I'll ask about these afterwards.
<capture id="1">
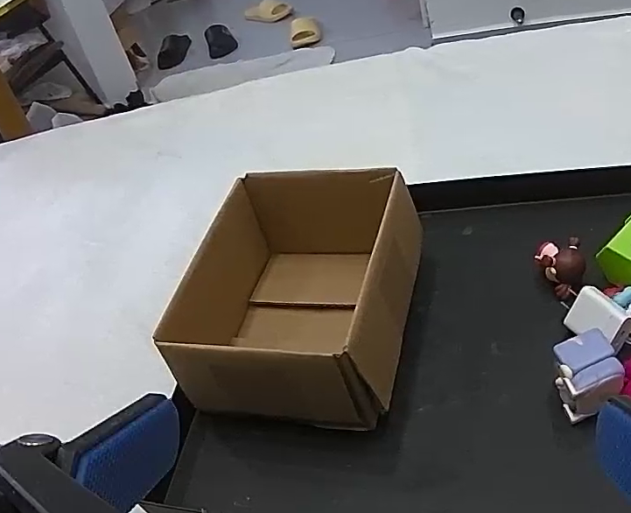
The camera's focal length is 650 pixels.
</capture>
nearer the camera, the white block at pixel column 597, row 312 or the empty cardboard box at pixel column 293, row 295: The white block
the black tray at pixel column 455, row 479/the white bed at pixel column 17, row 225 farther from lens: The white bed
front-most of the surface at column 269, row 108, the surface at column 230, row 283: The surface at column 230, row 283
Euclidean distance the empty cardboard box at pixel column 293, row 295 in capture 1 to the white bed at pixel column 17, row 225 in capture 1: 0.53 m
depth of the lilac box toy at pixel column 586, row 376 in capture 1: 0.40 m
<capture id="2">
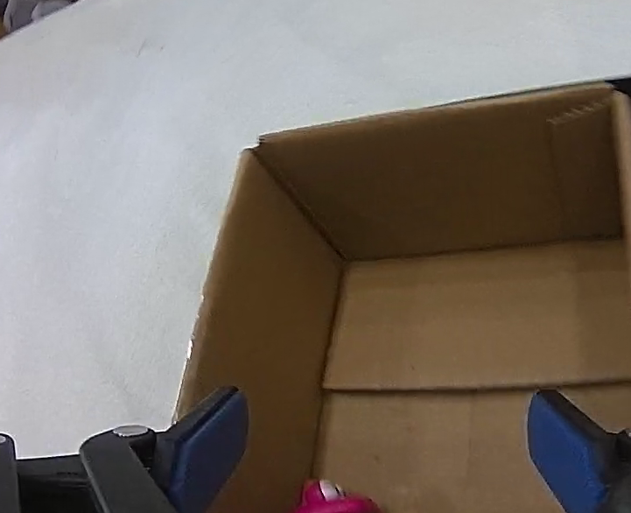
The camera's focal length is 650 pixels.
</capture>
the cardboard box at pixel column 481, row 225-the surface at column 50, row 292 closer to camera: The cardboard box at pixel column 481, row 225
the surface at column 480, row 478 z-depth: 0.26 m
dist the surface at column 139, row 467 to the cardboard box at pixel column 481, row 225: 0.23 m
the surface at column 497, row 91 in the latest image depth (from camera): 0.37 m
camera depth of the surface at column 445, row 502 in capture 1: 0.41 m
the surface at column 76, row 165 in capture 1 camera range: 0.98 m
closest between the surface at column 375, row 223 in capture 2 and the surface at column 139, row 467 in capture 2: The surface at column 139, row 467 in capture 2
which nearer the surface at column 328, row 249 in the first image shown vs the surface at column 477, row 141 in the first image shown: The surface at column 328, row 249 in the first image shown
